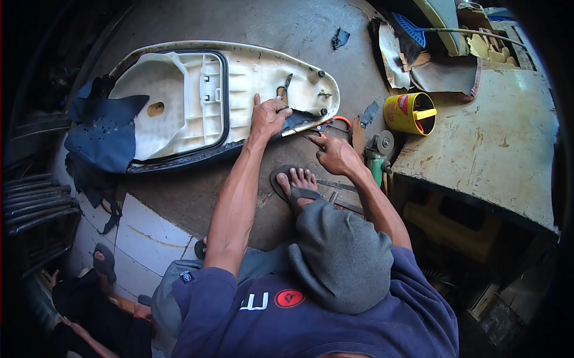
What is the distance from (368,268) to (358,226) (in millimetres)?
59

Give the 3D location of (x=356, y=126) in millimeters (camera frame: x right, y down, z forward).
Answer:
(230, -185, 540)

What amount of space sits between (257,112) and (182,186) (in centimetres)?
33.8

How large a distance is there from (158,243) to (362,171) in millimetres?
690

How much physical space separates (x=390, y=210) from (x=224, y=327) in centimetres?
34.9

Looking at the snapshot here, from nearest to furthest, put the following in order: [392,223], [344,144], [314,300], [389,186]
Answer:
1. [314,300]
2. [392,223]
3. [344,144]
4. [389,186]

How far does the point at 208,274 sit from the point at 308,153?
45.0 cm

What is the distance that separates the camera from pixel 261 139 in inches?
15.31

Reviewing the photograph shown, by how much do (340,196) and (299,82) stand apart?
0.40 m

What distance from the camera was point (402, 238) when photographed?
0.30 m

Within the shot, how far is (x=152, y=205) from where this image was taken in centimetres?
50.2

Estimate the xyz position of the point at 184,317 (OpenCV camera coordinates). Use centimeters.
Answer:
(-14.4, 19.3, 18.0)

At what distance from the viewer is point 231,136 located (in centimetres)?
45.4

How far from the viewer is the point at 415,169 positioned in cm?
48.2

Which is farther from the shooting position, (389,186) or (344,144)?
(389,186)

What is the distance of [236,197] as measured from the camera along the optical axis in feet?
1.07

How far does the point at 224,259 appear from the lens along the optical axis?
0.27 meters

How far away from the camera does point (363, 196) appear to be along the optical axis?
13.45 inches

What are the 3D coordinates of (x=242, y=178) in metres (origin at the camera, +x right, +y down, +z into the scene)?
(-0.081, -0.010, 0.346)

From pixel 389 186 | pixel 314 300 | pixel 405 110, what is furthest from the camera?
pixel 389 186

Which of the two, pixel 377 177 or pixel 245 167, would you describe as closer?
pixel 245 167

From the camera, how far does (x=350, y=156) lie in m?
0.35
